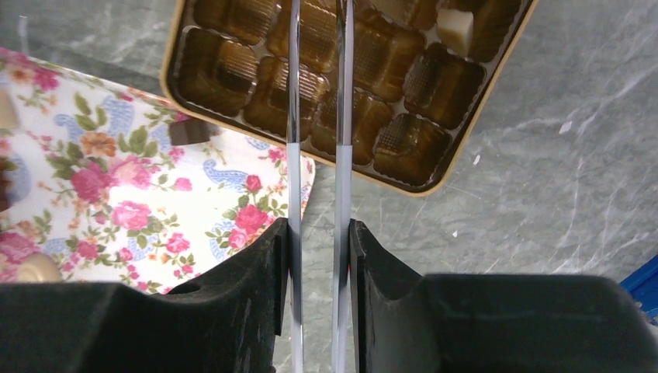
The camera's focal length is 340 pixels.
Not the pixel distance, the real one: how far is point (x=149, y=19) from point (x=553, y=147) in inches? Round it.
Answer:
13 inches
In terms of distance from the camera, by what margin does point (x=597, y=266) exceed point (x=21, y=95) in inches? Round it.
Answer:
3 inches
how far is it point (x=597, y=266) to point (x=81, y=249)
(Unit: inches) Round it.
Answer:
18 inches
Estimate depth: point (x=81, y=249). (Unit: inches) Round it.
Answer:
11 inches
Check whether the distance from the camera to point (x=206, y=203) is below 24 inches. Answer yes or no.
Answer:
yes
